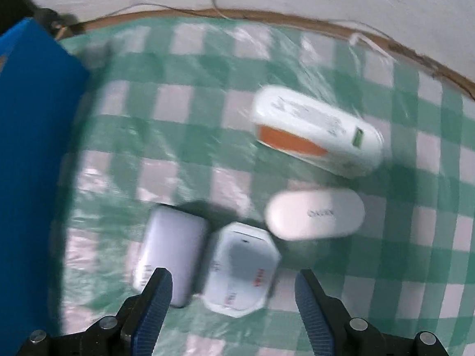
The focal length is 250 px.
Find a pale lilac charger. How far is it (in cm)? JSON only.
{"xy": [171, 255], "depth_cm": 16.3}
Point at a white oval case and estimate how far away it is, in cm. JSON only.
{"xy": [315, 212], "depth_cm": 17.3}
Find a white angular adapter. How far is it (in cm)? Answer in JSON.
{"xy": [241, 268], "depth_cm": 17.9}
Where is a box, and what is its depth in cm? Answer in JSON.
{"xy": [22, 175], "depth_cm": 16.4}
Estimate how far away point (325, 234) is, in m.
0.17
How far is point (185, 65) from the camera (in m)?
0.20
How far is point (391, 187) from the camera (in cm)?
19.0
